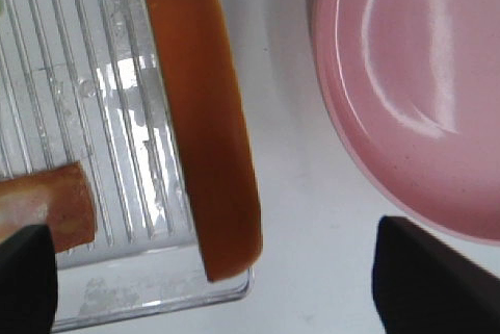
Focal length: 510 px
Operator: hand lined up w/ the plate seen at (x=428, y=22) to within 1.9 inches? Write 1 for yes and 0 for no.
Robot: 0
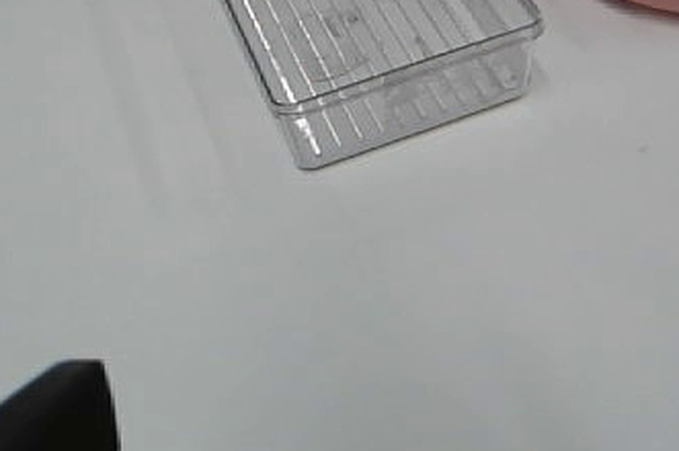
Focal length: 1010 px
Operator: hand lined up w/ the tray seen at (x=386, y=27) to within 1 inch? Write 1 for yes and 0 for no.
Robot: 0
